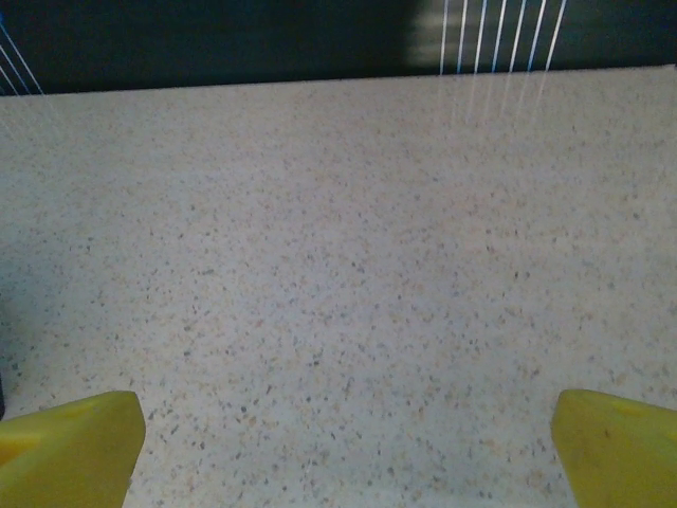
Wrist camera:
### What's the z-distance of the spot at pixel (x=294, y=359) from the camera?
22.5 centimeters

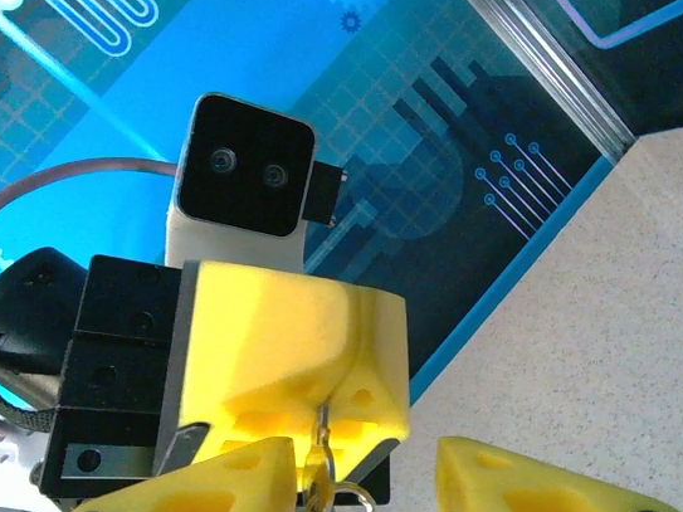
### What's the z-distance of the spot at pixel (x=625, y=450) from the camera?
38.1 centimeters

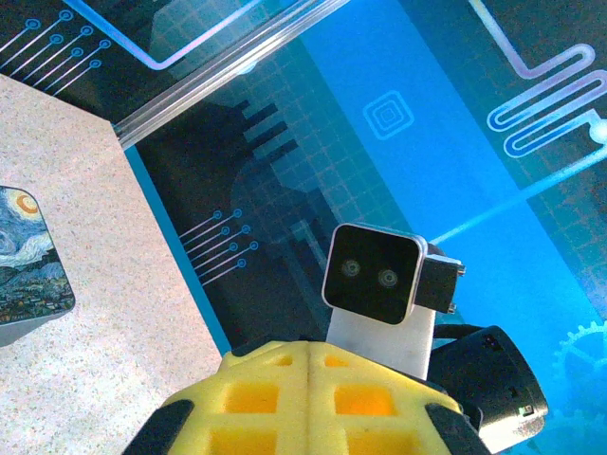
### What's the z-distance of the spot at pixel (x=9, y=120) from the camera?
48.8 centimeters

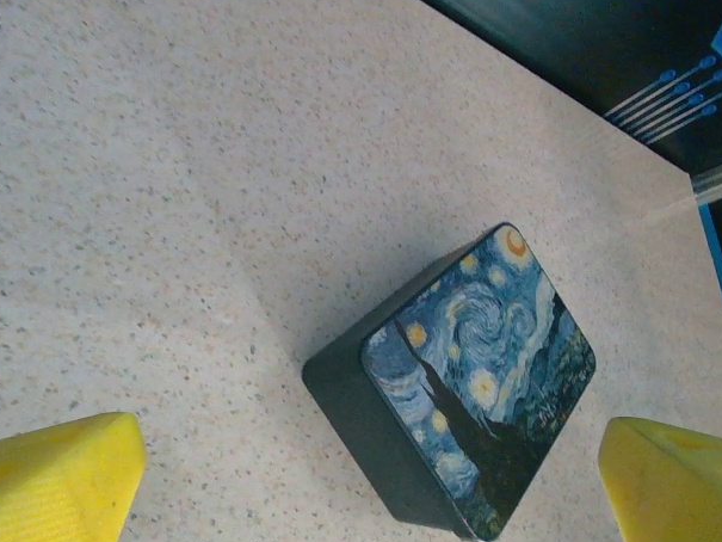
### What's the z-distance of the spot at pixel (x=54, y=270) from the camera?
24.0 centimeters

